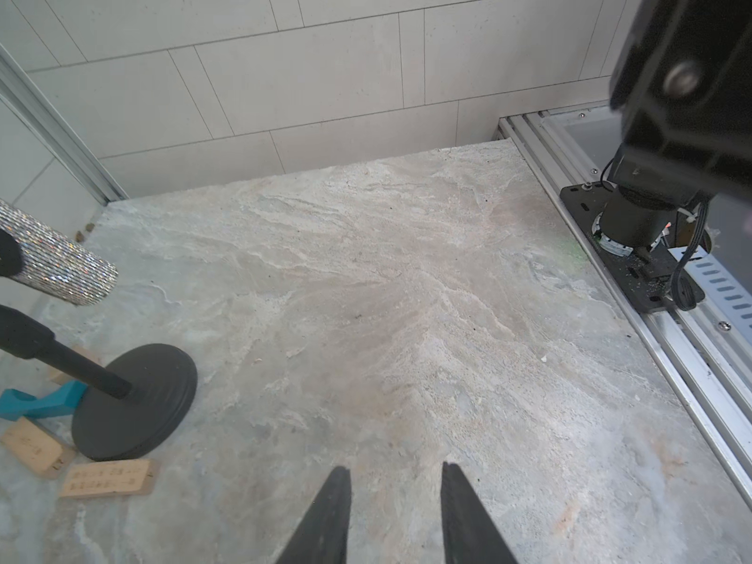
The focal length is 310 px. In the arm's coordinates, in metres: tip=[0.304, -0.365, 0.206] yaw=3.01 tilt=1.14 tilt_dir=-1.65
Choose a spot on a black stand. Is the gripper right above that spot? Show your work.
Black stand: pixel (139, 394)
Spot straight below the gripper: (426, 528)
Offset right in the image ~ -0.278 m
Offset up in the image ~ 0.101 m
Image right, in the arm's axes = (cos(yaw), sin(yaw)) = (cos(3.01), sin(3.01)) = (-0.991, 0.131)
Image up, in the arm's axes = (-sin(yaw), cos(yaw)) = (-0.131, -0.991)
Move = offset right * image right + offset up * image up = -0.278 * (-0.991, 0.131) + 0.101 * (-0.131, -0.991) = (0.262, -0.137) m
New position = tip + move = (0.304, -0.365) + (0.262, -0.137) = (0.566, -0.502) m
Distance to move = sqrt(0.262**2 + (-0.137)**2) = 0.296 m
Lined up (within 0.02 m)? 0.296 >= 0.02, so no
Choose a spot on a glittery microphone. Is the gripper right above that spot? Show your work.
Glittery microphone: pixel (64, 271)
Spot straight below the gripper: (426, 528)
Offset right in the image ~ -0.241 m
Offset up in the image ~ 0.130 m
Image right, in the arm's axes = (cos(yaw), sin(yaw)) = (cos(3.01), sin(3.01)) = (-0.991, 0.131)
Image up, in the arm's axes = (-sin(yaw), cos(yaw)) = (-0.131, -0.991)
Move = offset right * image right + offset up * image up = -0.241 * (-0.991, 0.131) + 0.130 * (-0.131, -0.991) = (0.222, -0.160) m
New position = tip + move = (0.304, -0.365) + (0.222, -0.160) = (0.526, -0.525) m
Distance to move = sqrt(0.222**2 + (-0.160)**2) = 0.274 m
Lined up (within 0.02 m)? 0.274 >= 0.02, so no
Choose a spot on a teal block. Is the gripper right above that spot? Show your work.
Teal block: pixel (64, 396)
Spot straight below the gripper: (426, 528)
Offset right in the image ~ -0.351 m
Offset up in the image ~ 0.100 m
Image right, in the arm's axes = (cos(yaw), sin(yaw)) = (cos(3.01), sin(3.01)) = (-0.991, 0.131)
Image up, in the arm's axes = (-sin(yaw), cos(yaw)) = (-0.131, -0.991)
Move = offset right * image right + offset up * image up = -0.351 * (-0.991, 0.131) + 0.100 * (-0.131, -0.991) = (0.335, -0.145) m
New position = tip + move = (0.304, -0.365) + (0.335, -0.145) = (0.639, -0.510) m
Distance to move = sqrt(0.335**2 + (-0.145)**2) = 0.365 m
Lined up (within 0.02 m)? 0.365 >= 0.02, so no
